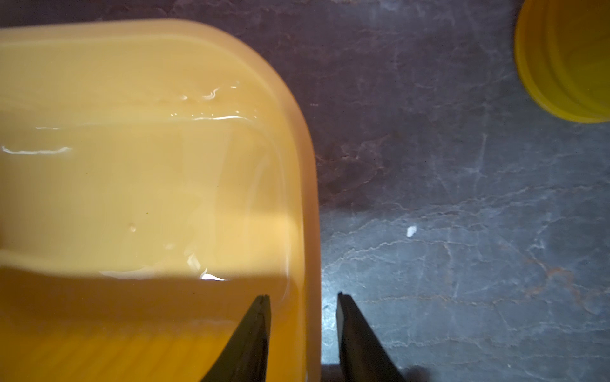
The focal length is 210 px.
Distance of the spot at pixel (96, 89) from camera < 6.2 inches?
Yes.
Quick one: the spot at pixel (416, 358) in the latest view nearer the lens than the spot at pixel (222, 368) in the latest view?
No.
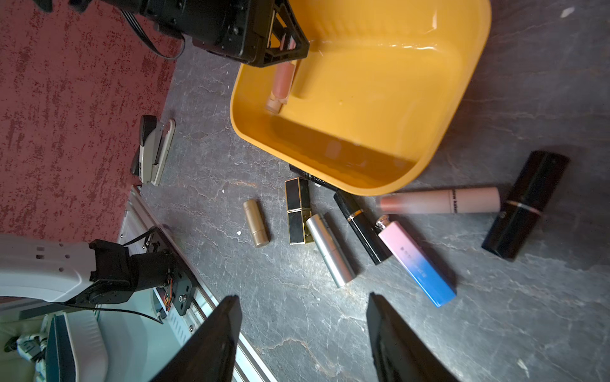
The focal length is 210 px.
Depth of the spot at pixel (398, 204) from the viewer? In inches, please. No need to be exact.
8
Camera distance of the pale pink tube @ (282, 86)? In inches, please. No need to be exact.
11
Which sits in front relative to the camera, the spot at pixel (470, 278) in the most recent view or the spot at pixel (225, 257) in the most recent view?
spot at pixel (470, 278) in the most recent view
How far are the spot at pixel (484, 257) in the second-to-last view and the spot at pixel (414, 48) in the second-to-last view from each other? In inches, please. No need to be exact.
5
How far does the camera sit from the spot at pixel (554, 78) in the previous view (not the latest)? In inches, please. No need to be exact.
4
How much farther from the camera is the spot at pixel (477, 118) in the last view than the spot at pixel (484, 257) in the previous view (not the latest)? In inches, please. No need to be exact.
2
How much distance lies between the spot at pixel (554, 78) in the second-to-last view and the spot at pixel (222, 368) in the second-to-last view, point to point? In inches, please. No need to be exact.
8
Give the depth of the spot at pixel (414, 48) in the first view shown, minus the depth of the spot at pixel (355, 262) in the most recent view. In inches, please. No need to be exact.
-4
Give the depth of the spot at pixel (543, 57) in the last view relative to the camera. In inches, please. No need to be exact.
7
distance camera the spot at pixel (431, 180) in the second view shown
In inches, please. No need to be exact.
8
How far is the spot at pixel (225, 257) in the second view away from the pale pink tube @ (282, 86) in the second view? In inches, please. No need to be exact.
10
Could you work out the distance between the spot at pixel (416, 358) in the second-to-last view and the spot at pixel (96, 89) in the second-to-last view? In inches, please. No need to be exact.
10
